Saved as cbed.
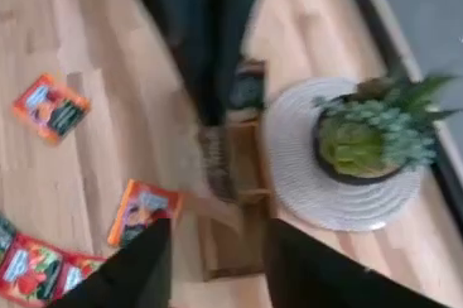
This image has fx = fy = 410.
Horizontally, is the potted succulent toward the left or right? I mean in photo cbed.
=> right
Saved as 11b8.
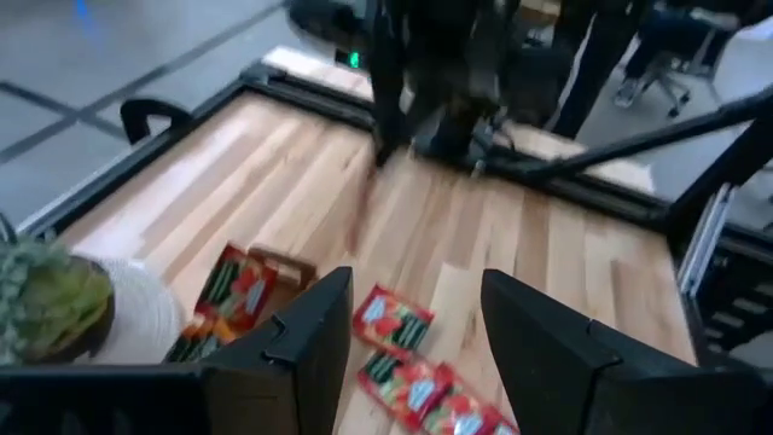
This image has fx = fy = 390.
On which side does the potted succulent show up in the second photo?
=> left
